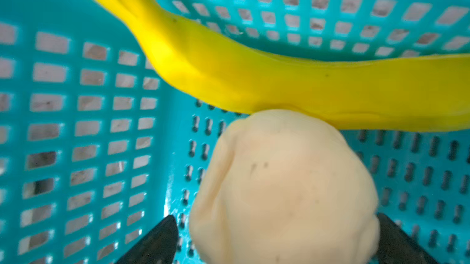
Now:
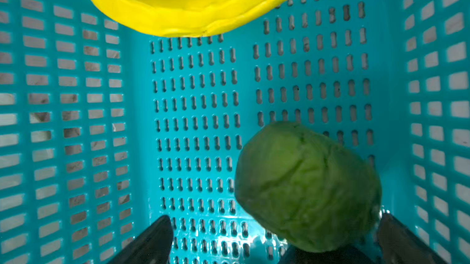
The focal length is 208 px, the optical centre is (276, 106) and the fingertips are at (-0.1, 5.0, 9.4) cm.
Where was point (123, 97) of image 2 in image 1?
[153, 139]
